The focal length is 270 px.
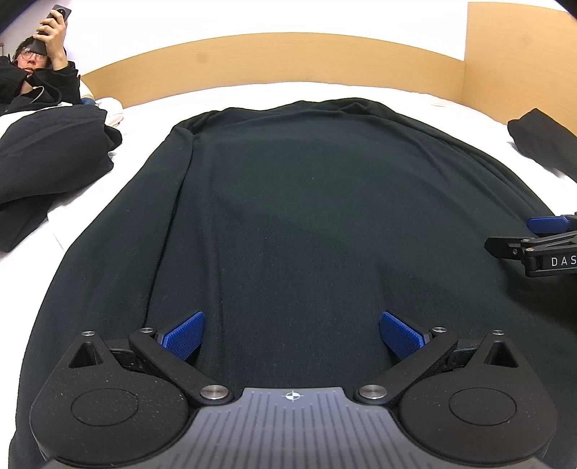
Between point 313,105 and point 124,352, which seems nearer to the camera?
point 124,352

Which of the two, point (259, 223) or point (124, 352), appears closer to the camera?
point (124, 352)

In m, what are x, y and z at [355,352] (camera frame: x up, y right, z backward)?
(-0.054, 0.030, -0.130)

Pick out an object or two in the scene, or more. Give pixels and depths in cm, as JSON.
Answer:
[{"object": "curved wooden headboard", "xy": [274, 58], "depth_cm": 73.4}, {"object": "large black garment", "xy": [307, 224], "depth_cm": 20.4}]

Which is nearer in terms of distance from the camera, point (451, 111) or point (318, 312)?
point (318, 312)

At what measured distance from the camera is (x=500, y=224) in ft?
0.661

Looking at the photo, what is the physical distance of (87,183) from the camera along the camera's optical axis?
304 mm

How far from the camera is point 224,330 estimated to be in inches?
5.34

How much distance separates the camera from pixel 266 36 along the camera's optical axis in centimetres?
68.2

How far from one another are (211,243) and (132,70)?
93.7cm

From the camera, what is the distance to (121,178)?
1.030 feet

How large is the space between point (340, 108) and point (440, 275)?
0.385m

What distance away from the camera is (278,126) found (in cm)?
40.8

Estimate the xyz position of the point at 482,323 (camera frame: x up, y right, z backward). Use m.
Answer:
(-0.046, 0.117, -0.134)

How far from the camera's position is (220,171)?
0.899ft

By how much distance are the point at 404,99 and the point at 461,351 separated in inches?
34.81

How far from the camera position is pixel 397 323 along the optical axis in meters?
0.118

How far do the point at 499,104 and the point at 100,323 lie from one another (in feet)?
3.902
